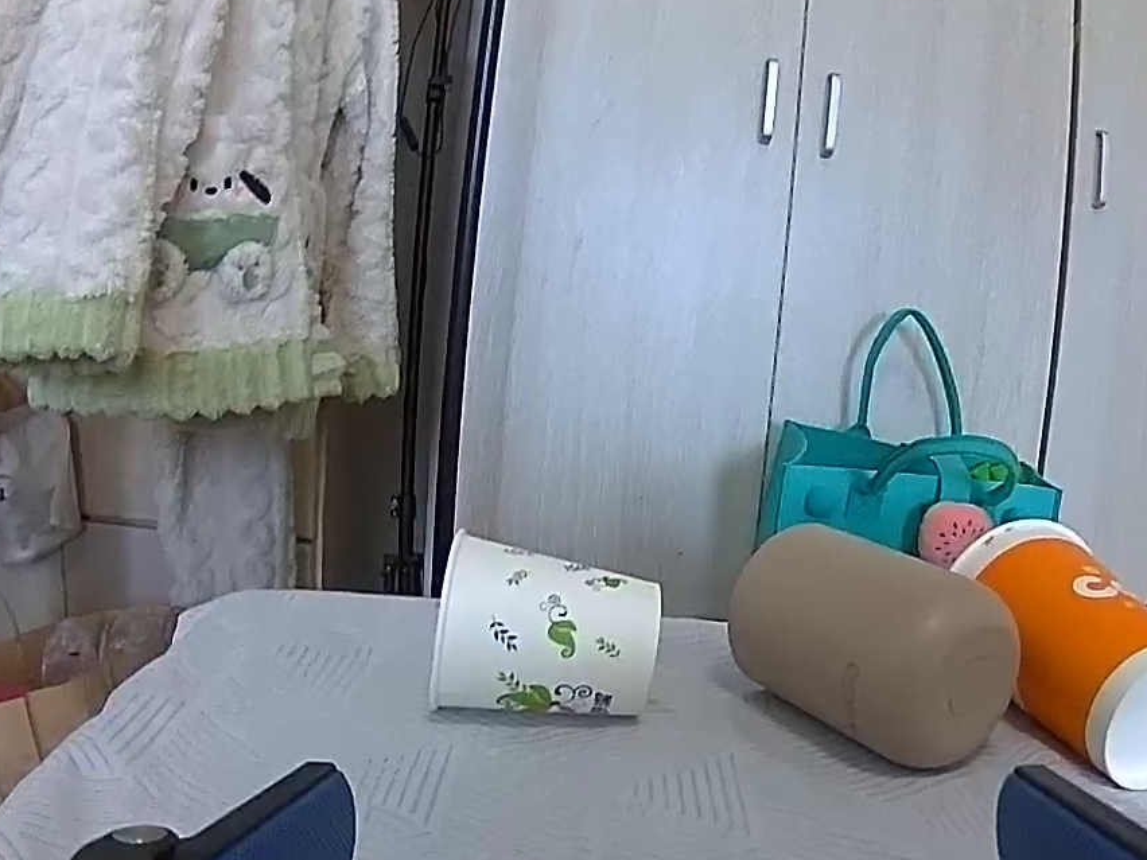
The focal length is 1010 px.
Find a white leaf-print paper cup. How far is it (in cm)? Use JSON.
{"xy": [536, 634], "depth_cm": 35.2}
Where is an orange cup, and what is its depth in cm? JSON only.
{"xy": [1112, 683], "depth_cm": 35.4}
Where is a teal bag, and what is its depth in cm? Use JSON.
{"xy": [851, 482], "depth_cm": 92.7}
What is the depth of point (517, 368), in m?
1.062
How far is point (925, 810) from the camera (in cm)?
33.0
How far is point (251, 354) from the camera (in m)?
0.728
